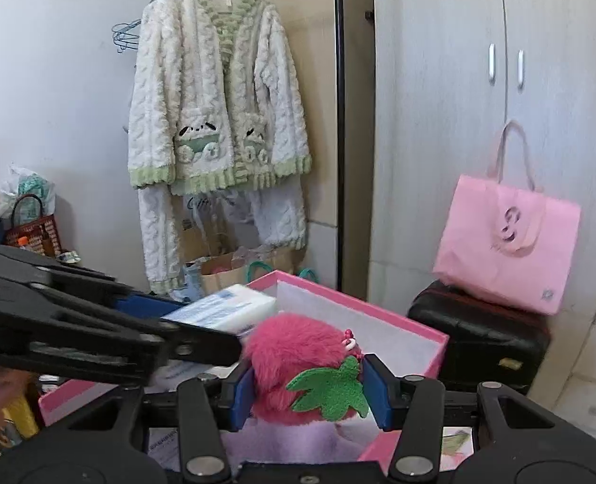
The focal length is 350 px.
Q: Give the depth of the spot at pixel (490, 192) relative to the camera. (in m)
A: 0.73 m
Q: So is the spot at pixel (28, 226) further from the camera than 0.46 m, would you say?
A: Yes
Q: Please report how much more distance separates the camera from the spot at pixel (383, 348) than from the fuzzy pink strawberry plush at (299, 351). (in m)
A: 0.20 m
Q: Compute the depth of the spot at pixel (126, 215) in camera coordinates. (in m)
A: 1.42 m
